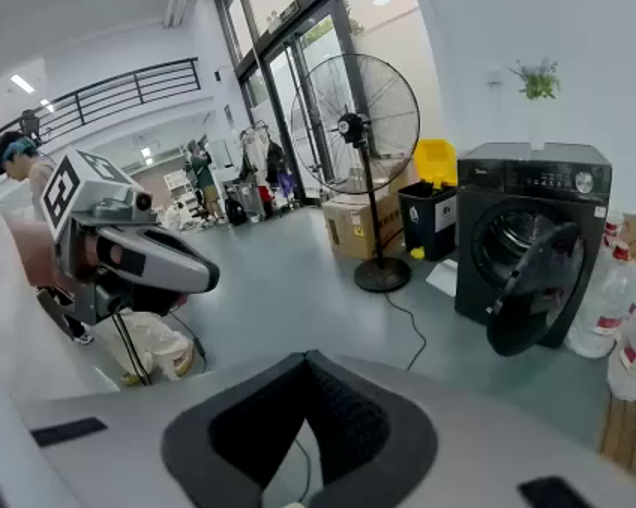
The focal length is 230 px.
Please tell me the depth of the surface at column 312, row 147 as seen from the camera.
It's 2.709 metres away.
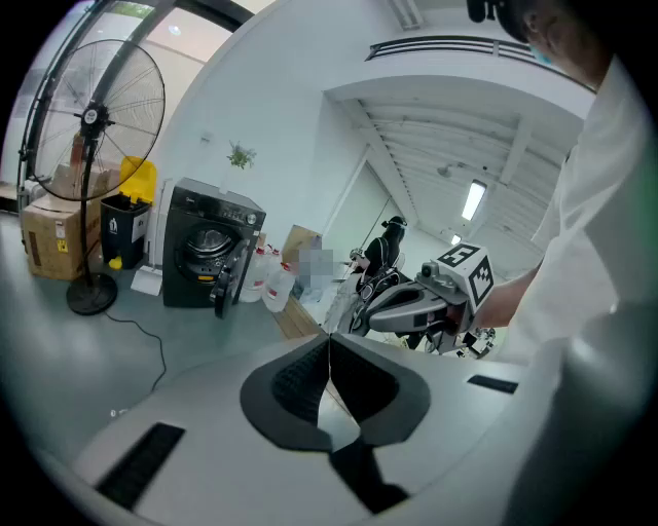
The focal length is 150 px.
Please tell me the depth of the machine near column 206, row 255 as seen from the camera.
It's 0.899 metres away.
